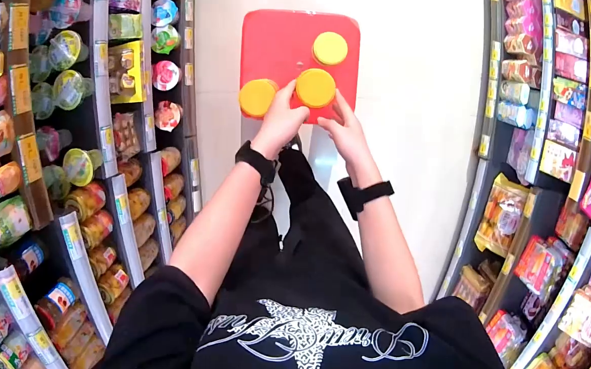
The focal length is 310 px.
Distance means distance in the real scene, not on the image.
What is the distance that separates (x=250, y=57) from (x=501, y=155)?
108.9 centimetres

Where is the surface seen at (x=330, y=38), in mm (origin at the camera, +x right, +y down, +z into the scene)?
(72, -284, 555)

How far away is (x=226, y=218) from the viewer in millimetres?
355

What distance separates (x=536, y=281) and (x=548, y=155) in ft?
1.483

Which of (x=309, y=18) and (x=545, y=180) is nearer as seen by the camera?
(x=309, y=18)

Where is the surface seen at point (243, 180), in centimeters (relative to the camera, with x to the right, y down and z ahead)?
(-6.3, -0.6, 37.8)

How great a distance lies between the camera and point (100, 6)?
533 millimetres

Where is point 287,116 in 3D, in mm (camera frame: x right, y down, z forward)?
(-11, -95, 430)

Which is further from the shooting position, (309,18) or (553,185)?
(553,185)

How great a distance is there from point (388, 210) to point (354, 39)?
460 mm

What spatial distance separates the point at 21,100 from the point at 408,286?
65.6 cm

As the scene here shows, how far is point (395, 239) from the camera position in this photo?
399mm

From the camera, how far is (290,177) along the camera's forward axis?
119.8 centimetres

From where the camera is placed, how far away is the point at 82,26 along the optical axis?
1.722ft

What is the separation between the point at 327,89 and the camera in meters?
0.506

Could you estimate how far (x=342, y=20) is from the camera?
0.676 m

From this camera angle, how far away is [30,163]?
0.387 meters

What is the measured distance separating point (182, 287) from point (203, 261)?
5.5 centimetres

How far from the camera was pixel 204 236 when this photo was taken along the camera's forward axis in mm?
339

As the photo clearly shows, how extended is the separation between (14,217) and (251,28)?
65.2 centimetres
